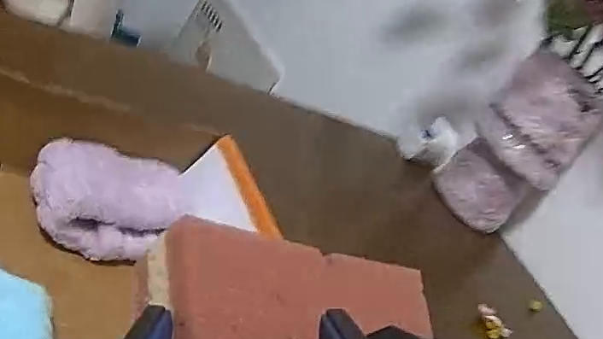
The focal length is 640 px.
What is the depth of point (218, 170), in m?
0.410
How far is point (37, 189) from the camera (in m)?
0.348
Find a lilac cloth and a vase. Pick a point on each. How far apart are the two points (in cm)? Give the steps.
Lilac cloth: at (103, 203), depth ≈ 35.5 cm
Vase: at (540, 123), depth ≈ 69.5 cm
Gap in the image plane ≈ 42.9 cm
Depth gap = 69.5 − 35.5 = 34.0 cm
Distance = √(gap in the image plane² + depth gap²) = √(42.9² + 34.0²) = 54.7 cm
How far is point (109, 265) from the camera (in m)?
0.368
